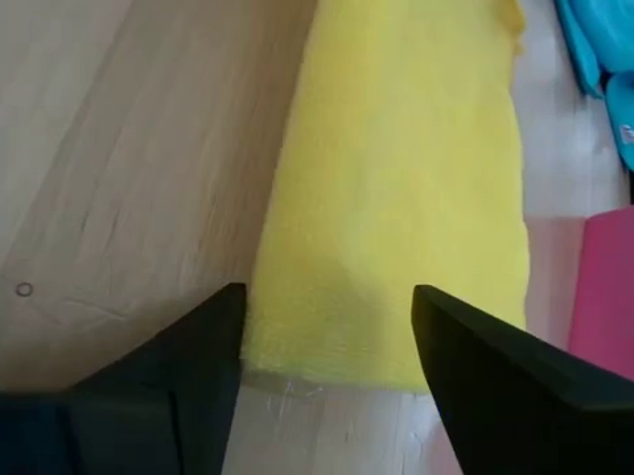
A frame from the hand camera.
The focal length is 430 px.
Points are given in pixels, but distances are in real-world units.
how far apart pixel <444, 87> and pixel <423, 164>
Reply in plain English.
Approximately 0.04 m.

how far apart pixel <196, 184> and pixel <503, 376>
Reply in plain English.
Approximately 0.07 m.

how far apart pixel <305, 279> and pixel <229, 170>
Reply in plain English.
Approximately 0.03 m.

I want to know how far pixel <305, 279> is from the camera. Reply in plain English.
Around 0.10 m.

Could you estimate how far pixel <423, 164> is from the camera? Reply in plain English.
0.15 m.

From the camera's point of view, which is nearer: pixel <503, 376> or pixel <196, 184>? Reply in plain English.
Pixel <503, 376> sits closer.

I want to know how far pixel <444, 87> is from the camera. Reply in plain English.
0.17 m.

